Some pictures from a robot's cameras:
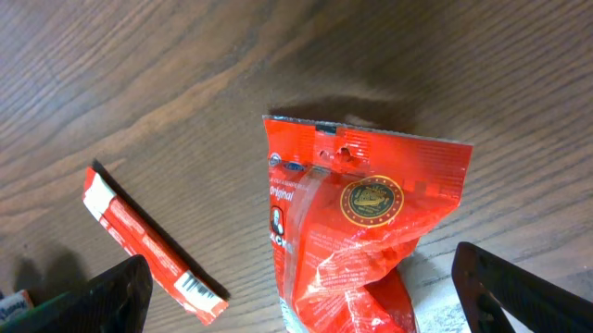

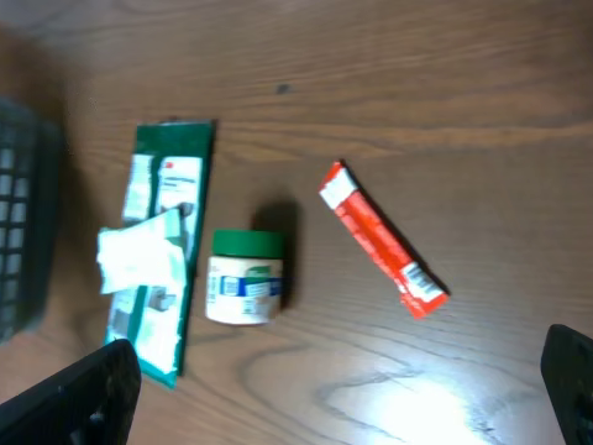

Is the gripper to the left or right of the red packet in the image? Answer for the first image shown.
right
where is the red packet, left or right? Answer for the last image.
right
